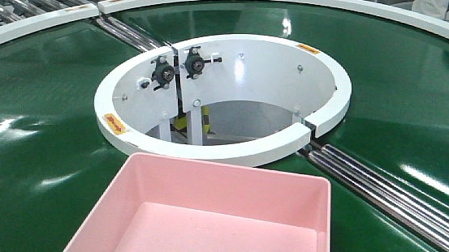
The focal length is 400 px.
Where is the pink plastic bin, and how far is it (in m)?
(152, 205), 0.690 m
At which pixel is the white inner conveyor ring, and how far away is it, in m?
(240, 97), 1.356 m
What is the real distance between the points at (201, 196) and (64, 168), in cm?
31.1
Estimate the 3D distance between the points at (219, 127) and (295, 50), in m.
1.11
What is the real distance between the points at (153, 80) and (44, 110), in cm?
29.4
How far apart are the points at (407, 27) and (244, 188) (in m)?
1.09
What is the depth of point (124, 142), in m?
0.80
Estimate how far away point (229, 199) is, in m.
0.66
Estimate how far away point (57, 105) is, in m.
0.99
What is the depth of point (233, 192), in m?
0.65
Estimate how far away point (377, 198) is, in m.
0.72
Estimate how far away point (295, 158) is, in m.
0.81
